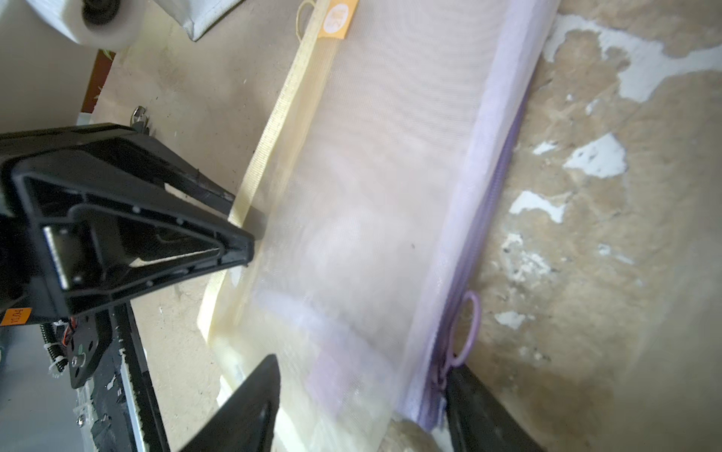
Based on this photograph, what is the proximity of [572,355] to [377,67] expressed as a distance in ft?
0.465

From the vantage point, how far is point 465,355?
3.81 inches

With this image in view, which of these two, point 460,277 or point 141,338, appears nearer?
point 460,277

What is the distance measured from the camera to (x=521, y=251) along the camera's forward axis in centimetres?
9.3

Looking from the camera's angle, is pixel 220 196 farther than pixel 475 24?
Yes

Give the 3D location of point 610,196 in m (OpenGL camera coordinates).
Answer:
(0.082, 0.009, -0.083)

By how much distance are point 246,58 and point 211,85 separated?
4.7cm

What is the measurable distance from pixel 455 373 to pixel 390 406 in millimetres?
41

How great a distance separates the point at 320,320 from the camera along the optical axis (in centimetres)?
13.2

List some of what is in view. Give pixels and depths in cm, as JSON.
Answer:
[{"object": "purple pouch", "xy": [492, 156], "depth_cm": 10.2}]

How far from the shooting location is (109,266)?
0.116 meters

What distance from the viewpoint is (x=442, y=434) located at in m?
0.097

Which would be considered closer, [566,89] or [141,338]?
[566,89]

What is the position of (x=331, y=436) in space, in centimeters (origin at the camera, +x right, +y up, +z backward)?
(-1.3, -9.3, -12.0)

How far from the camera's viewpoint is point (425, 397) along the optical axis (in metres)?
0.099

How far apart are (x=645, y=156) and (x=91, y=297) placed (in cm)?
21.9

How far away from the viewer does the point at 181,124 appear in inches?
9.53

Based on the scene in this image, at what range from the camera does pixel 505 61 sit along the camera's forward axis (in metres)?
0.104
